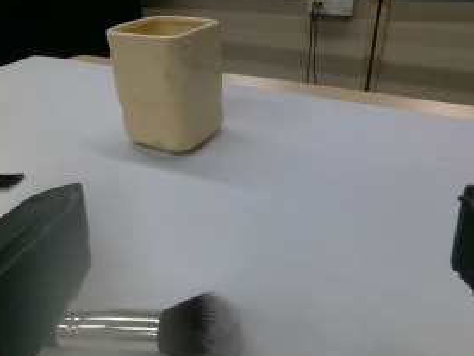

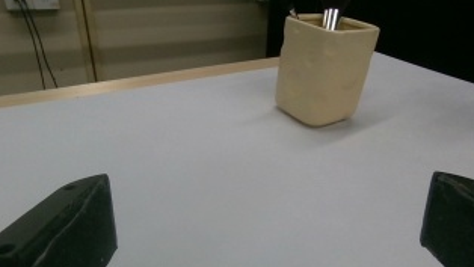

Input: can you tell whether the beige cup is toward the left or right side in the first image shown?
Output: left
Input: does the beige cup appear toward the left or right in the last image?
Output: right
